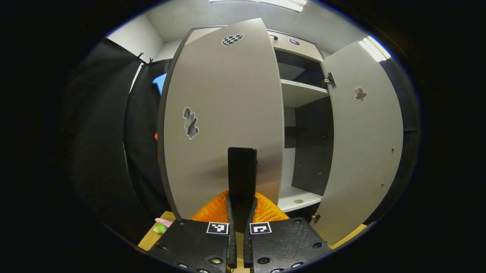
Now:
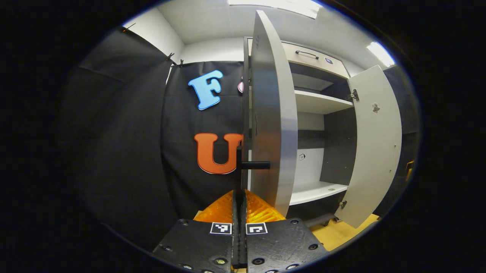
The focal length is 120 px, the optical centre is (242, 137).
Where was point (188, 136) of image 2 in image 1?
[149, 135]
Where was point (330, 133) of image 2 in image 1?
[301, 130]
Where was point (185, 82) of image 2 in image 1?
[150, 80]
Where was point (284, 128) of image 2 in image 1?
moved
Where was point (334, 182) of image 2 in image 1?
[307, 190]
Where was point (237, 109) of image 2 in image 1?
hidden
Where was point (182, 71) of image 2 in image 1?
[150, 69]
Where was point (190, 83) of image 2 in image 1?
[154, 81]
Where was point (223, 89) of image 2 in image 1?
hidden
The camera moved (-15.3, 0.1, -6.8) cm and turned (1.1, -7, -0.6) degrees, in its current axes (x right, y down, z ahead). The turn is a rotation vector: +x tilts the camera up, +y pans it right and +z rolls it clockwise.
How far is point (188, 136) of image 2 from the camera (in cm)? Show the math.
In image 1: (149, 135)
Lens distortion: too large to triangulate
Depth ≈ 71.8 cm
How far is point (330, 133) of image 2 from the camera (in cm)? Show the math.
In image 1: (301, 130)
Lens distortion: too large to triangulate
Depth ≈ 53.3 cm
